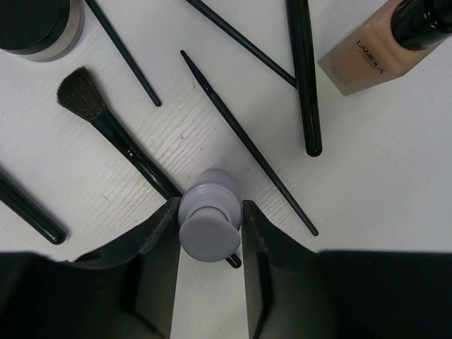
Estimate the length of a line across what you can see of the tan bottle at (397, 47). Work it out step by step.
Physical size: about 3.0 cm
Edges: (371, 16), (413, 66)
Size in pixels = sqrt((413 - 371)^2 + (66 - 16)^2) = 65 px
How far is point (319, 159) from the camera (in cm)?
19.6
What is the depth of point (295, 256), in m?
0.074
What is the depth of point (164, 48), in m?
0.185
